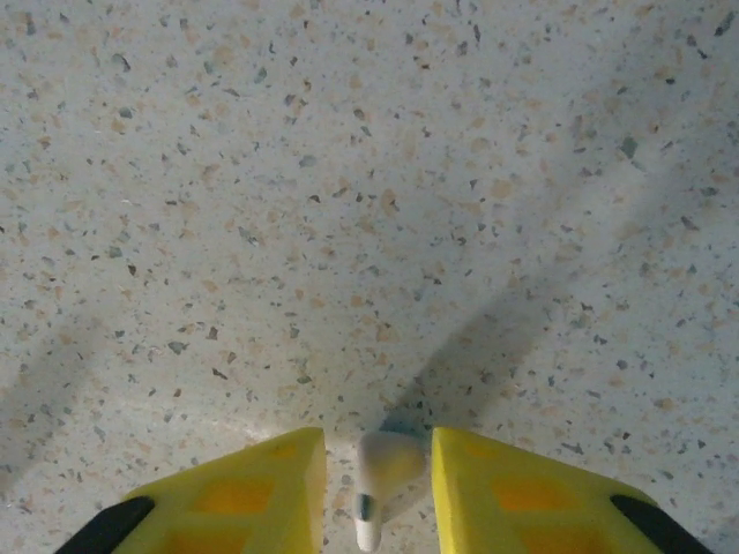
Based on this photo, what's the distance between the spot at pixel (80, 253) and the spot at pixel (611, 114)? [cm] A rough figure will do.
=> Looks like 12 cm.
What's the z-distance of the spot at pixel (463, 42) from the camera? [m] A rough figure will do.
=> I'd estimate 0.09 m.
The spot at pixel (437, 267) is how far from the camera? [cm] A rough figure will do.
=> Depth: 10 cm.
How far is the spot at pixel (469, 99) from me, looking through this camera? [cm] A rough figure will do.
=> 9 cm.
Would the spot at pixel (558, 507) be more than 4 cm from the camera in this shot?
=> Yes
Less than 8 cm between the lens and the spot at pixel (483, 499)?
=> Yes
